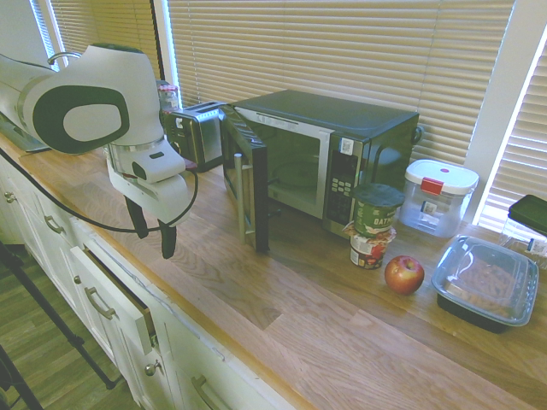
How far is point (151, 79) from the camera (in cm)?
47.4
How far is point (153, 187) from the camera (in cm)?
49.4
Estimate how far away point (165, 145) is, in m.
0.53
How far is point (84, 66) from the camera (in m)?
0.42
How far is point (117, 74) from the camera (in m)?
0.44
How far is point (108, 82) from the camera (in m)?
0.43
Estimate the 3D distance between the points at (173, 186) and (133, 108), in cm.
12.0
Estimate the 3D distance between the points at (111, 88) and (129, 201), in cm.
23.9
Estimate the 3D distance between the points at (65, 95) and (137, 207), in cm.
26.7
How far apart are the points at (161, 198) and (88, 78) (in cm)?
17.9
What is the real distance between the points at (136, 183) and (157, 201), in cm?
6.6
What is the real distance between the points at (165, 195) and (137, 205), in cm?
15.7
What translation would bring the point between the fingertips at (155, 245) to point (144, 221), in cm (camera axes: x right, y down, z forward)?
-2.6, -4.5, 0.8
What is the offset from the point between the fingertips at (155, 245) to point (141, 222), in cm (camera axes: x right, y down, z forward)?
-2.9, -4.3, 0.5
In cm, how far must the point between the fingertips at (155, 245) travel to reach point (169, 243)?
6.2
